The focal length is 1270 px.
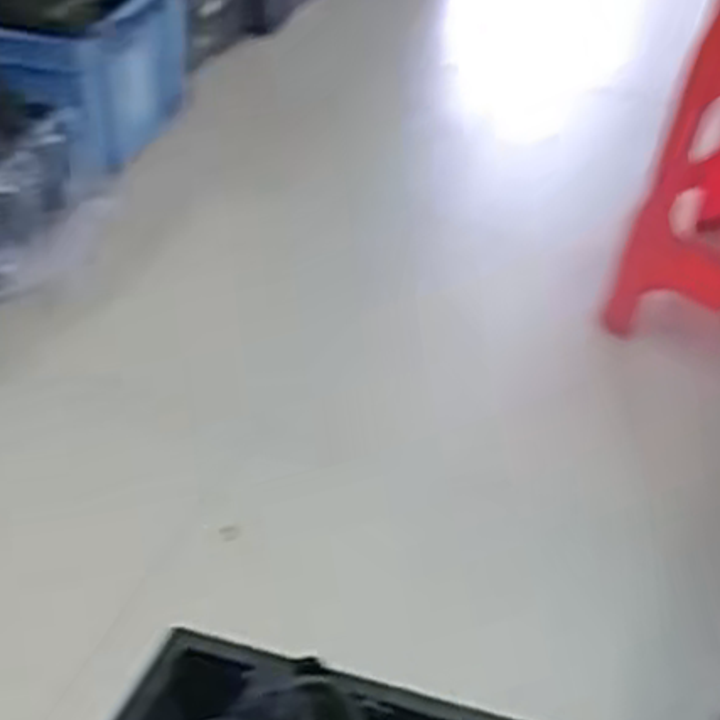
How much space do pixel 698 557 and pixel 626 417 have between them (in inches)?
9.70

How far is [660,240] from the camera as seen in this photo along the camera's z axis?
71.76 inches

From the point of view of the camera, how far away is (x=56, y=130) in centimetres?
196.2

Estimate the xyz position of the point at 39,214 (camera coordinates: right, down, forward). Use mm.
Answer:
(-464, -207, 1880)

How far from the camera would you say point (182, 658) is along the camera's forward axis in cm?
87.0

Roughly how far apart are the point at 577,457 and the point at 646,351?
20.5cm

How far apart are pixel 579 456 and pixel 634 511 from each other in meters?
0.126

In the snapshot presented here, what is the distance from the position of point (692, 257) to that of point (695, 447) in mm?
281

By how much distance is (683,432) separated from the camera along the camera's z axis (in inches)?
74.69

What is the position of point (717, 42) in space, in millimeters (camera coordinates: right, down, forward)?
(454, -397, 1709)

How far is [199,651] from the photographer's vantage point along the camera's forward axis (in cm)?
88.1

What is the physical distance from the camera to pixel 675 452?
1.907 meters

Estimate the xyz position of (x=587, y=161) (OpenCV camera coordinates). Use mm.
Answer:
(449, -386, 2615)

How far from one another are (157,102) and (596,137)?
860 millimetres

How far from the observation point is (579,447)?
1.957m

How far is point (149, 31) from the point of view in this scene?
87.79 inches

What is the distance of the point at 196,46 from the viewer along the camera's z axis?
262.6 cm
